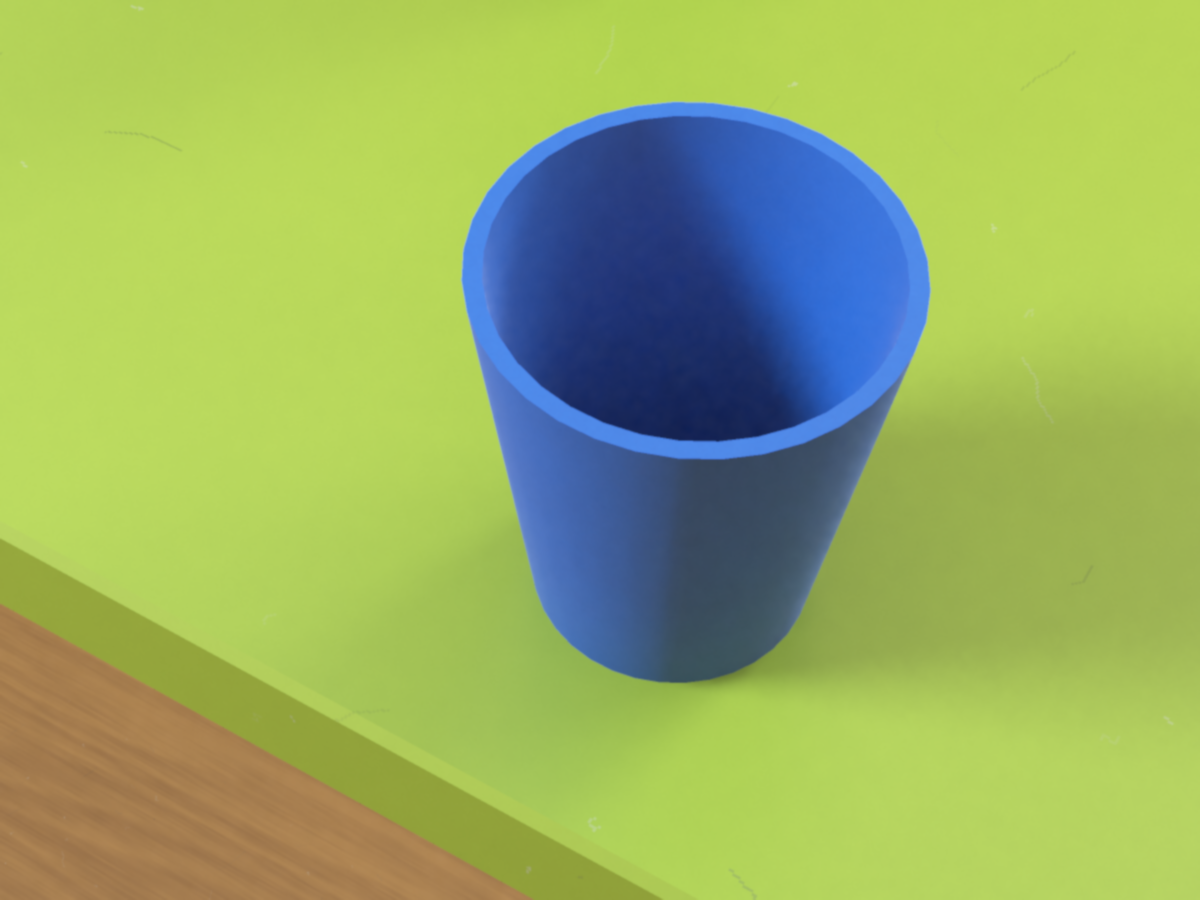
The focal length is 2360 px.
> What is the length of the cup at its widest or tallest, whichever is longer?
A. 13.2 centimetres B. 9.2 centimetres C. 6.4 centimetres
B
> Is the cup more than 4.9 centimetres in width?
A. No B. Yes
B
> depth from camera for the cup
A. 39.9 centimetres B. 21.8 centimetres
A
